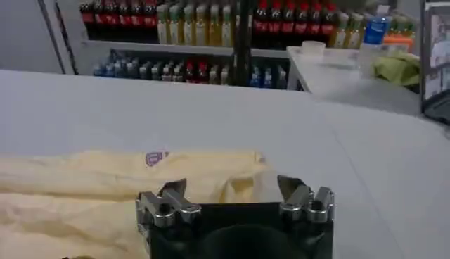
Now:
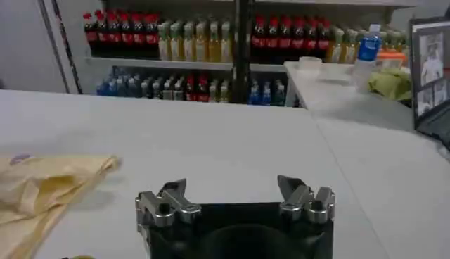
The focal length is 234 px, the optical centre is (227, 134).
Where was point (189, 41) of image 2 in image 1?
[189, 24]
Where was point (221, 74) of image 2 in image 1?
[222, 60]
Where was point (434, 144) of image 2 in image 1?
[442, 129]
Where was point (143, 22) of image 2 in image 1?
[141, 3]
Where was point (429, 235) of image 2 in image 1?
[436, 218]
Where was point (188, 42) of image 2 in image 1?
[187, 25]
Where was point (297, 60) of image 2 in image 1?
[300, 44]
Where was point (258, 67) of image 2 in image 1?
[259, 52]
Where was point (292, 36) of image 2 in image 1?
[295, 21]
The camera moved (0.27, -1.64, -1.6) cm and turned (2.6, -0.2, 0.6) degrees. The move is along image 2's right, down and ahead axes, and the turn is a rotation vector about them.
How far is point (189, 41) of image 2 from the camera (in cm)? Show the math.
Same point in image 1: (189, 24)
Lens distortion: small
With the camera's turn undone = (189, 24) rotated by (-2.6, 0.2, -0.6) degrees = (190, 37)
Disparity in y = 37 - 41 = -4 px, too small to triangulate
Estimated depth ~ 131.0 cm
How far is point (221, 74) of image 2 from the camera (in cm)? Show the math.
Same point in image 1: (222, 60)
Lens distortion: small
With the camera's turn undone = (222, 60) rotated by (-2.6, 0.2, -0.6) degrees = (222, 72)
Disparity in y = 72 - 74 = -2 px, too small to triangulate
Estimated depth ~ 156.3 cm
